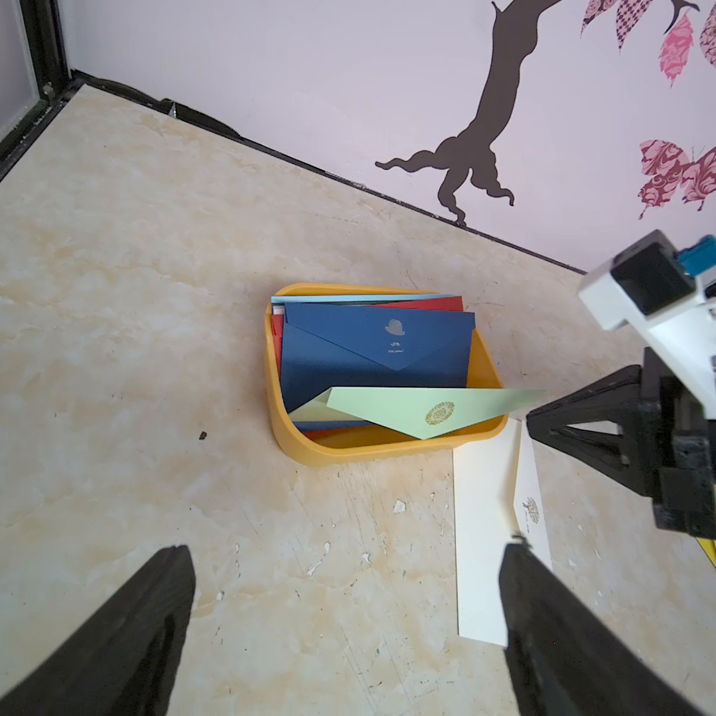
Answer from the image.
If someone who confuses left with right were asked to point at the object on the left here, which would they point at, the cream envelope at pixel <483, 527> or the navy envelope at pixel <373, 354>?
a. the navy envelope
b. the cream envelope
b
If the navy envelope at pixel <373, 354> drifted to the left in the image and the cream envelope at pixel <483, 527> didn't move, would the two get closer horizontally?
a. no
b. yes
a
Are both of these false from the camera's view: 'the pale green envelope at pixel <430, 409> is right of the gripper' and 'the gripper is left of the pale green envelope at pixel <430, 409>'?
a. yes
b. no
b
